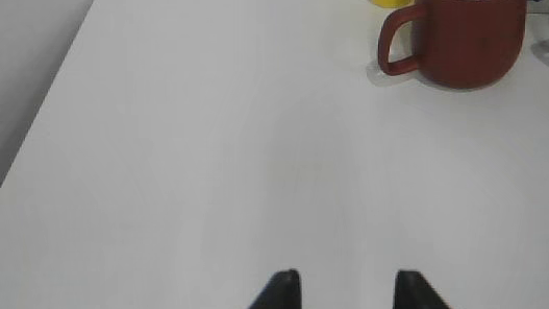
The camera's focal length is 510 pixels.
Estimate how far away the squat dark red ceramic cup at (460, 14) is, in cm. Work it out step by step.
Real size ≈ 8.5 cm
Edge pixels: (413, 5), (524, 28)
Apparent size = √((524 − 413)² + (28 − 5)²) = 113 px
Depth = focal length × real size ÷ apparent size = 510 × 8.5 ÷ 113 = 38.4 cm
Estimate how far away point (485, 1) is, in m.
0.36
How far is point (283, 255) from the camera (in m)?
0.33
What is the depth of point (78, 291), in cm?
33.1
